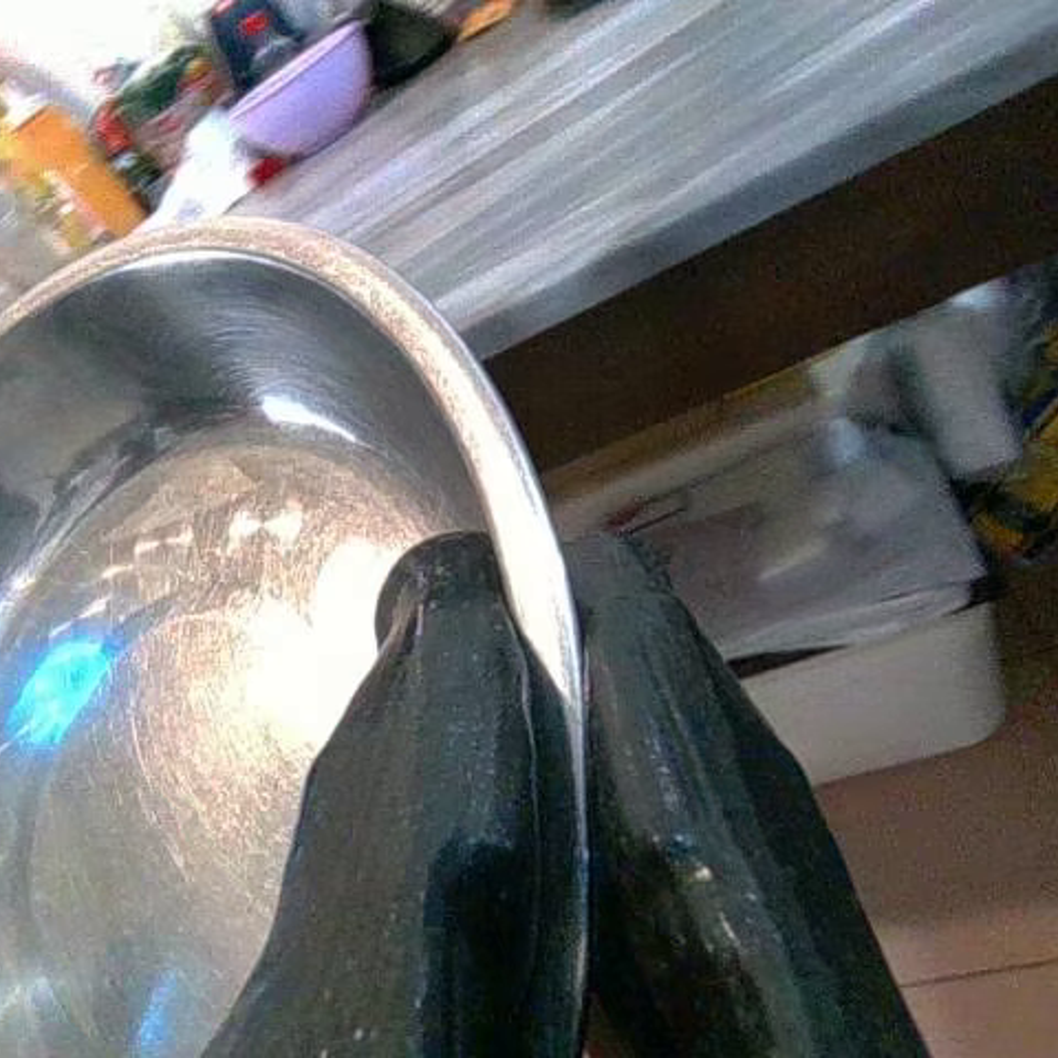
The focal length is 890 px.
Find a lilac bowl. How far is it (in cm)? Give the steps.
Location: (314, 98)
Endpoints: (251, 146), (368, 57)
Size in pixels = sqrt((368 - 251)^2 + (146 - 57)^2) = 147 px
Physical size ≈ 12.3 cm
Depth = focal length * physical size / size in pixels = 890 * 12.3 / 147 = 74.5 cm
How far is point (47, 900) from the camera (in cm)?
14.7
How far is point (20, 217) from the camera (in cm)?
88.0
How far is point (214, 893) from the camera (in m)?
0.13
